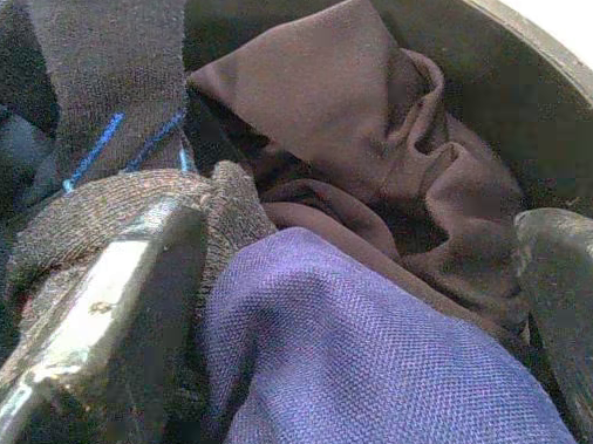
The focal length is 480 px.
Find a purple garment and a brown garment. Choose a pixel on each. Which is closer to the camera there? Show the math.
Purple garment: pixel (332, 364), depth ≈ 8.0 cm
Brown garment: pixel (363, 161), depth ≈ 16.4 cm
Compare the depths: 8.0 < 16.4
Closer to the camera: purple garment
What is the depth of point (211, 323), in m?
0.091
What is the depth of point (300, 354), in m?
0.085
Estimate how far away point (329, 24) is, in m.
0.166
